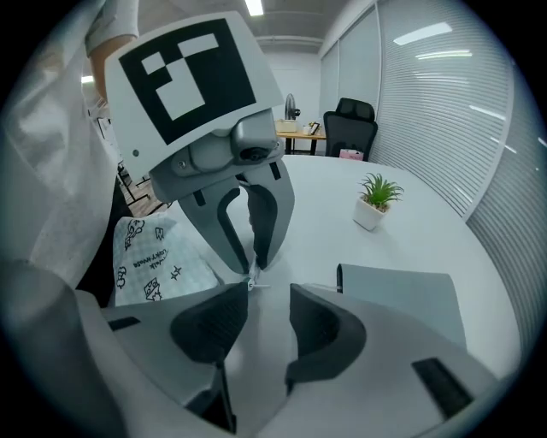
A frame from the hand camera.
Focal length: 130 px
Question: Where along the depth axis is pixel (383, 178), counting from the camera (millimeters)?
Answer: 366 millimeters

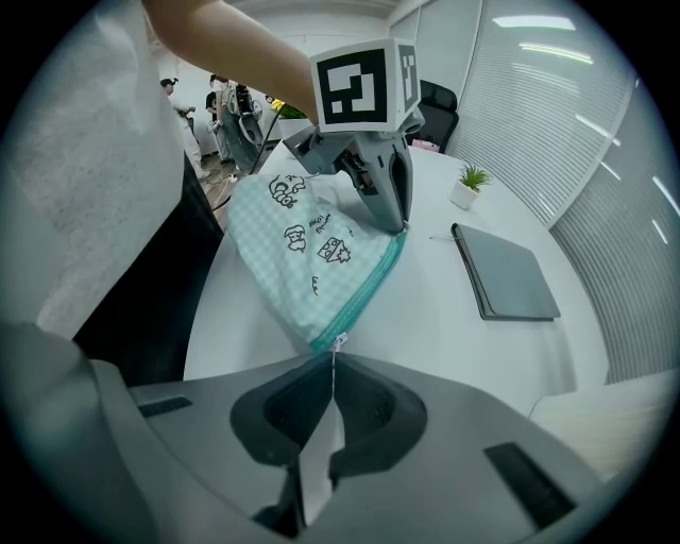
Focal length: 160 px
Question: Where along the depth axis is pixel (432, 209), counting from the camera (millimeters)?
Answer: 249 millimeters

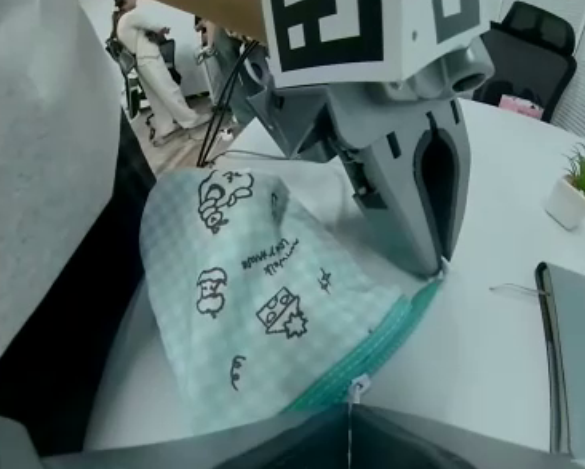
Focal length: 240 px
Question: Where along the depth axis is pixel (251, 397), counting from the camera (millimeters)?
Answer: 102 millimeters

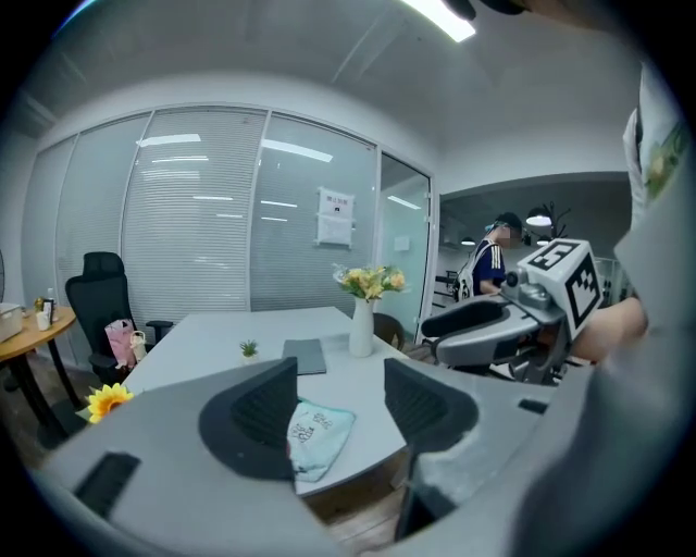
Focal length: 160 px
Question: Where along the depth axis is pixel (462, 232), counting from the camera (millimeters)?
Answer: 2603 millimeters

